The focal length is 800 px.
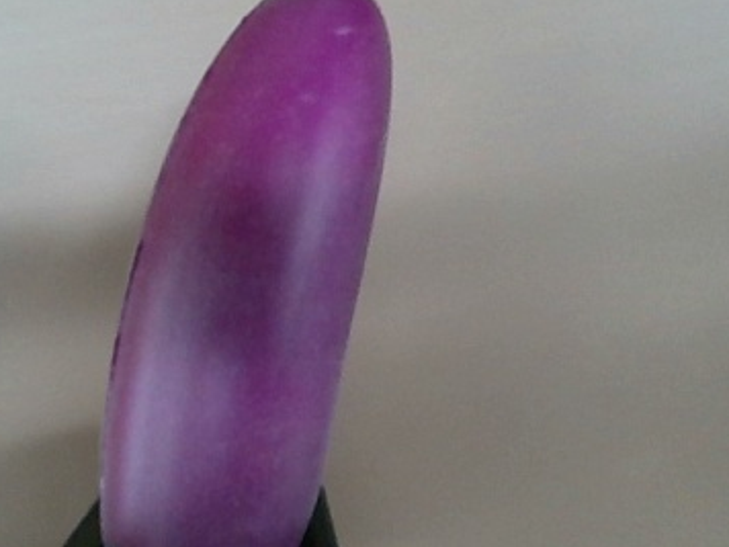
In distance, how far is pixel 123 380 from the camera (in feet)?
0.376

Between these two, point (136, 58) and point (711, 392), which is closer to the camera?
point (136, 58)

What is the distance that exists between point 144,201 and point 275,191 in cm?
12.0

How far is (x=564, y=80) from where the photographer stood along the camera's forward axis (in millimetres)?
249

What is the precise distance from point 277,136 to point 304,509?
5.8 cm

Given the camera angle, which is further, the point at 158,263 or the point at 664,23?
the point at 664,23

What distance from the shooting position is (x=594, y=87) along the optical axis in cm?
25.2

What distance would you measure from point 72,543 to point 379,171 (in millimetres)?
82

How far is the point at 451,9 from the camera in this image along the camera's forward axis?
0.234 metres

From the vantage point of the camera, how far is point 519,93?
24.4 centimetres

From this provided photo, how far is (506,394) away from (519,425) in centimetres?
1.1

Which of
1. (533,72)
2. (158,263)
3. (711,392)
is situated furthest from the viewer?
(711,392)

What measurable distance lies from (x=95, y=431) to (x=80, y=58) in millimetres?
103

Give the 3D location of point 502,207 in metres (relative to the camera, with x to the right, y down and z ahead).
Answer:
(0.041, -0.020, 0.247)

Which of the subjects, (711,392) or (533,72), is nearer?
(533,72)

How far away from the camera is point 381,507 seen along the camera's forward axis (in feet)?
0.816

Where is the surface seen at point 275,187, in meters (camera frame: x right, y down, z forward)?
(-0.012, -0.011, 0.104)

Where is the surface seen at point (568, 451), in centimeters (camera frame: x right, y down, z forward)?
(6.4, 5.6, 26.6)

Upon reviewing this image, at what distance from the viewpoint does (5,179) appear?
200 mm

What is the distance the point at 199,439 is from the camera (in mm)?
111

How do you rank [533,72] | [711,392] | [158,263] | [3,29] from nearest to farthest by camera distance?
[158,263] < [3,29] < [533,72] < [711,392]

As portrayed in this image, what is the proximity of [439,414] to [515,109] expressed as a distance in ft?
0.313

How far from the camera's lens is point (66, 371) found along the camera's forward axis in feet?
0.699
